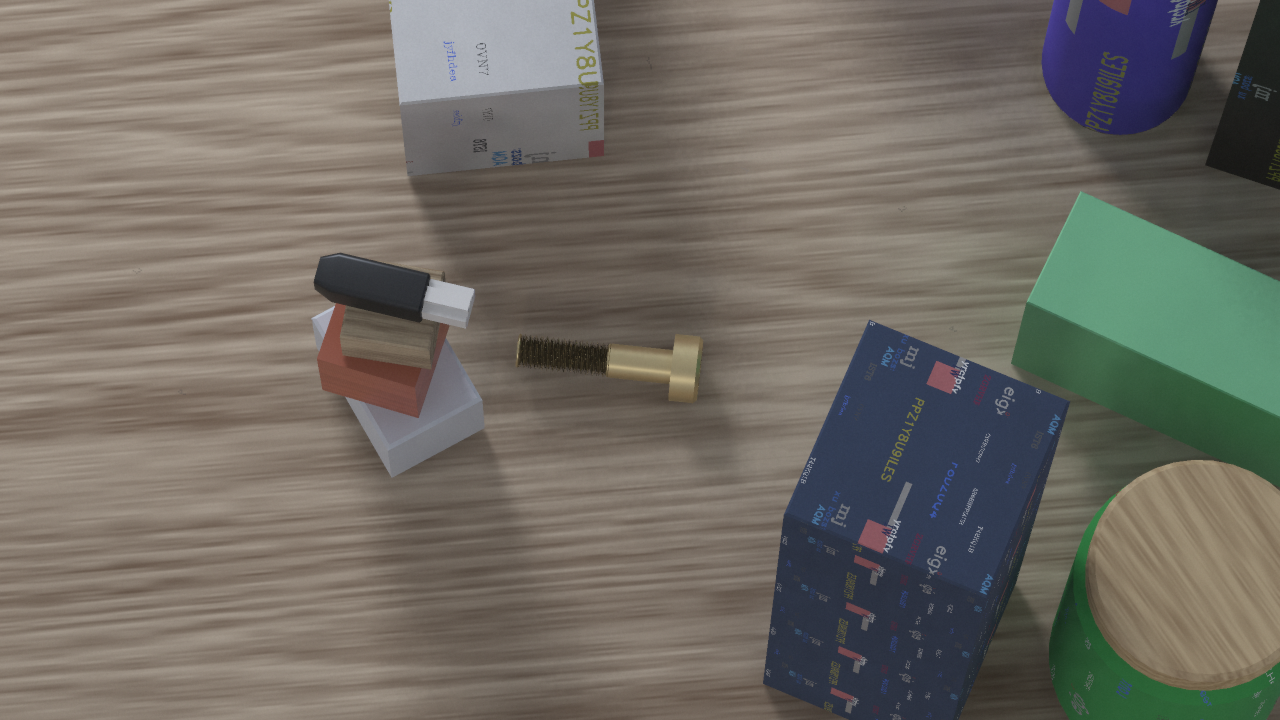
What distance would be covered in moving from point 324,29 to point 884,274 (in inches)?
8.43

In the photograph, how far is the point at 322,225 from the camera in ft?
5.59

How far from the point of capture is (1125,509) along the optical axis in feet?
5.09

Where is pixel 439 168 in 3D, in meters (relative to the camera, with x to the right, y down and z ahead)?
(-0.069, -0.066, 1.705)

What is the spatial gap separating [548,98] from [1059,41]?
175 mm

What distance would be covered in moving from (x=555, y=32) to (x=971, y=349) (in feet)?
0.59

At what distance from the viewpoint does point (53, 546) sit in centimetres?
166.7

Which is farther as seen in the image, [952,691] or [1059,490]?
[1059,490]

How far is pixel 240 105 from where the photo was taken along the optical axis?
1.72 m

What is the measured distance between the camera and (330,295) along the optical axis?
1.59 meters

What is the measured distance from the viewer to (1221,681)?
5.047 ft

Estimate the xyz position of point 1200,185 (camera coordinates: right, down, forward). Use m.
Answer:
(0.194, -0.060, 1.710)

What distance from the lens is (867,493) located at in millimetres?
1461

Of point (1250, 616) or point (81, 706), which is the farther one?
point (81, 706)

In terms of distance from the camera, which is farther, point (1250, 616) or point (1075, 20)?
point (1075, 20)

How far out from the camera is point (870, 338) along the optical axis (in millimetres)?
1476

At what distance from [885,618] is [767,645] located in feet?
0.48
